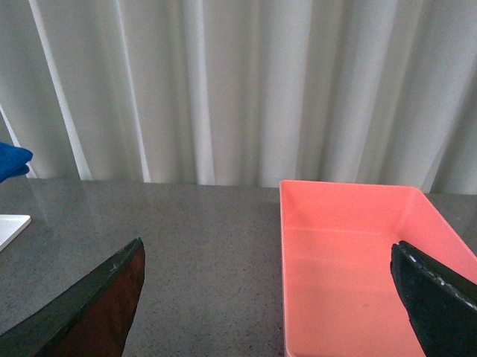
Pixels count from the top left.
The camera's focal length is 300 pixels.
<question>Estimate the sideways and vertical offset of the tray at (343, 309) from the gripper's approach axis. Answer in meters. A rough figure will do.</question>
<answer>0.14 m to the right, 0.29 m down</answer>
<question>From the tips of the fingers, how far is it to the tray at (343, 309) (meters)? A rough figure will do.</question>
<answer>0.37 m</answer>
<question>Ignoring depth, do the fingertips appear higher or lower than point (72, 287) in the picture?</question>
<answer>higher</answer>
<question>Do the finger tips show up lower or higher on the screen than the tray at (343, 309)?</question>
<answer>higher</answer>
